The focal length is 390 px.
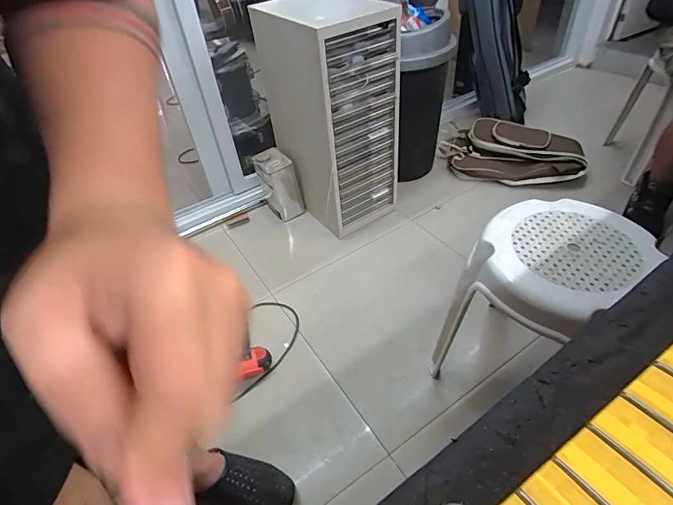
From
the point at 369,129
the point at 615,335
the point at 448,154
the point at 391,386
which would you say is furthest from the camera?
the point at 448,154

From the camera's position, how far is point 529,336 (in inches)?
41.49

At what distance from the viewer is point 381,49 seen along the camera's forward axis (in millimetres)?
1138

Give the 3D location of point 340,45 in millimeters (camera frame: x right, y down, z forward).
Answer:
(10, -585, 1113)

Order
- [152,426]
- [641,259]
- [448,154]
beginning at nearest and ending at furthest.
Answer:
[152,426] → [641,259] → [448,154]

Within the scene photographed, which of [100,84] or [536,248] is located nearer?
[100,84]

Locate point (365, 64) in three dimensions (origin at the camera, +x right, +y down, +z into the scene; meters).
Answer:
(0.084, -0.540, 1.132)

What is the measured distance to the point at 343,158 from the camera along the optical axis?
4.283 feet

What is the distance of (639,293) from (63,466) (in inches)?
23.84

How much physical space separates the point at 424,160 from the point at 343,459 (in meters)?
1.185

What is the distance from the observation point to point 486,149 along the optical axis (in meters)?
1.709

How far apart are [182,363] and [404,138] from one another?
1581 mm

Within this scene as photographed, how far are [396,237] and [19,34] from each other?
127.8 centimetres

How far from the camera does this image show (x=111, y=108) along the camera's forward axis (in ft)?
0.826

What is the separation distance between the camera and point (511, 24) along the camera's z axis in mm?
1676

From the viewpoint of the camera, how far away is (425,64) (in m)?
1.368

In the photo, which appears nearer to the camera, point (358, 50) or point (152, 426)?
point (152, 426)

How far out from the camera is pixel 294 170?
1.496 meters

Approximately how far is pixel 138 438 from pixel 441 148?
1.799 m

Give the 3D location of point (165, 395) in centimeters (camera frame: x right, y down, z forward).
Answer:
(-5.3, 4.4, 12.2)

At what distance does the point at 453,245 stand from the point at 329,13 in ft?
3.003

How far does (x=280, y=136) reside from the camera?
4.891 feet

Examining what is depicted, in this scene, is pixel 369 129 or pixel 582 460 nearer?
pixel 582 460
